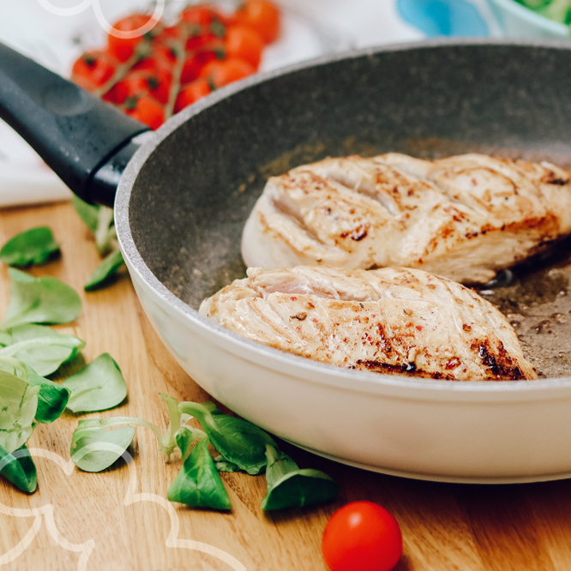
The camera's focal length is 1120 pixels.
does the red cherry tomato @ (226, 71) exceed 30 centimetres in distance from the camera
yes

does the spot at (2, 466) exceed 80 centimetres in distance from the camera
no

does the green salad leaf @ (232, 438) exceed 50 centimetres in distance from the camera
no

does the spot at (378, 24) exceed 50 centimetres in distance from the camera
yes

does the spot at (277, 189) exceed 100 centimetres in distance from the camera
no

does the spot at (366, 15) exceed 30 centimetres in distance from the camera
yes

